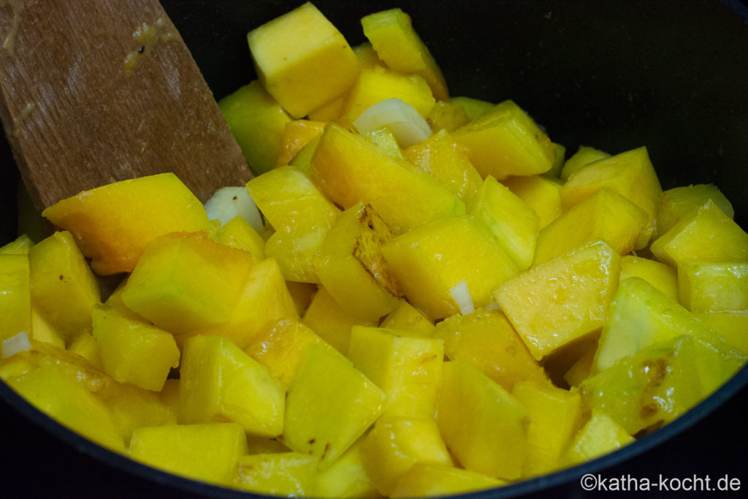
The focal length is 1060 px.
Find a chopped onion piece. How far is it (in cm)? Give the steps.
Location: (395, 120)
Edges: (361, 114), (431, 130)
Apparent size = sqrt((431 - 361)^2 + (130 - 114)^2) = 72 px
Physical size ≈ 1.9 cm
Depth = focal length * physical size / apparent size = 1060 * 1.9 / 72 = 28.0 cm
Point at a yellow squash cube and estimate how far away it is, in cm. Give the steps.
Location: (127, 218)
Edges: (55, 224), (200, 204)
Apparent size = sqrt((200 - 55)^2 + (224 - 204)^2) = 146 px
Physical size ≈ 3.4 cm
Depth = focal length * physical size / apparent size = 1060 * 3.4 / 146 = 24.7 cm
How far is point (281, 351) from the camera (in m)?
0.23
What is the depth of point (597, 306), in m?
0.23
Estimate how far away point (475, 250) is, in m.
0.24
